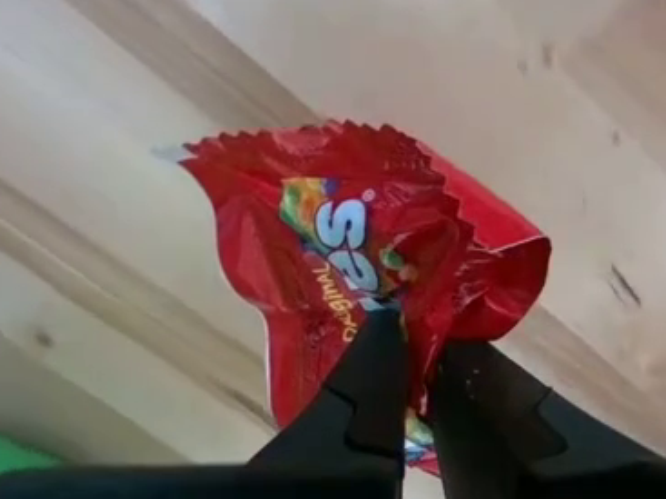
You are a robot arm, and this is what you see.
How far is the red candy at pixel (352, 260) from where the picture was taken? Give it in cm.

10.8 centimeters.

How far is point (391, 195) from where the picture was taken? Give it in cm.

10.2 centimeters.

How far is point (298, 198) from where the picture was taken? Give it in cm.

11.2 centimeters.

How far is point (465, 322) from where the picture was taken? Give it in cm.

9.3 centimeters.

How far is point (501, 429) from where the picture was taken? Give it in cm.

6.5 centimeters.

